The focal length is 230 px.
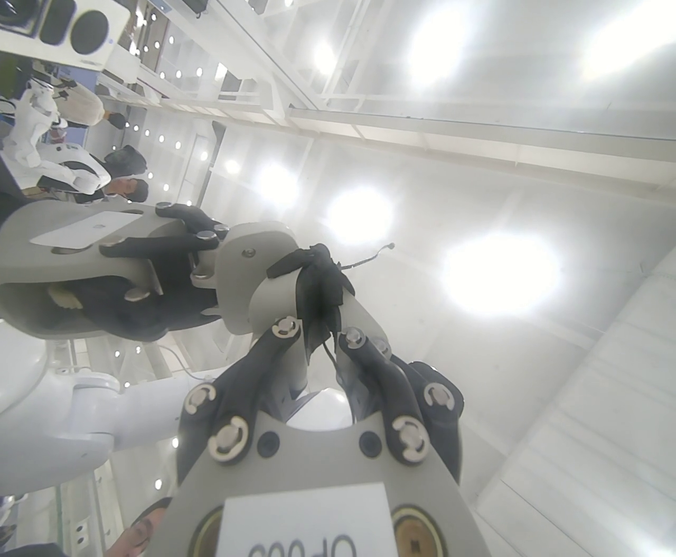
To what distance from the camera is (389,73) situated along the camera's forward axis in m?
5.122

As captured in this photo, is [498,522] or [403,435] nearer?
[403,435]

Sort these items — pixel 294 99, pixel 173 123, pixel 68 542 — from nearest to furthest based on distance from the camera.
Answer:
pixel 68 542 < pixel 294 99 < pixel 173 123

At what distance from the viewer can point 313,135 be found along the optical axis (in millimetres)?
6119

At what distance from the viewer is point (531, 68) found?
3.848 m

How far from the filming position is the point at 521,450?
158.55 inches

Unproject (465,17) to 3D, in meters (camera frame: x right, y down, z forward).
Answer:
(2.563, -4.739, 4.296)

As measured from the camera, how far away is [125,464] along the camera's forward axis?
441.2cm

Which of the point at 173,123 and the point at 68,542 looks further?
the point at 173,123

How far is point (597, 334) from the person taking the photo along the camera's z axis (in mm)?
3811

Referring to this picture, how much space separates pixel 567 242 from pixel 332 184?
4.728m

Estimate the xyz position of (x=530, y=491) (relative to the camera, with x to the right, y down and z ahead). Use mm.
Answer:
(3355, 3522, 3844)

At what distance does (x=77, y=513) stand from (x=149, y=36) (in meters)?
9.827

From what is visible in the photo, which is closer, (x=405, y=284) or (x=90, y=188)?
(x=90, y=188)

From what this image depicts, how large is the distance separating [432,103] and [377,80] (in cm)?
149.4

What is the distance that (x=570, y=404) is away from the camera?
150.80 inches

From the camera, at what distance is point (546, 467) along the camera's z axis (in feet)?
12.521

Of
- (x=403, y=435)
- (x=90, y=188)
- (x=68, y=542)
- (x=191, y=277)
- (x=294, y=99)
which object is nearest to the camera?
(x=403, y=435)

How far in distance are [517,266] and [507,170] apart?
1.814 metres

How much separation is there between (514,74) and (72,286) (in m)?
6.116

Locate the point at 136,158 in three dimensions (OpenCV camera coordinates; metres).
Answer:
(-1.299, -0.813, 1.622)

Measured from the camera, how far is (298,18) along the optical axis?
5932 mm

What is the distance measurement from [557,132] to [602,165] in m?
0.776
